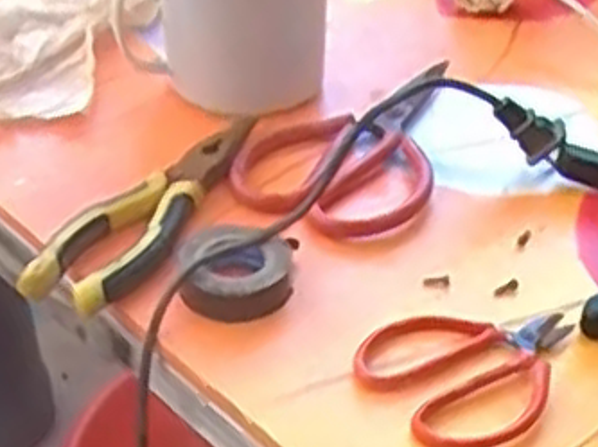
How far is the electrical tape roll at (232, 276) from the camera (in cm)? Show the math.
Edge pixels: (177, 268), (292, 268)
Actual span parallel to the image plane ≈ 5.5 cm
Span in the image = 292 - 177 = 115 px
Focal length ≈ 1090 px
Depth = focal length × actual span / span in the image = 1090 × 5.5 / 115 = 52.1 cm
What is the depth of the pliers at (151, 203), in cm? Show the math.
Edge pixels: (23, 296), (256, 120)
Actual span parallel to the image plane ≈ 15.2 cm
Span in the image = √((256 - 23)² + (296 - 120)²) = 292 px
Depth = focal length × actual span / span in the image = 1090 × 15.2 / 292 = 56.7 cm
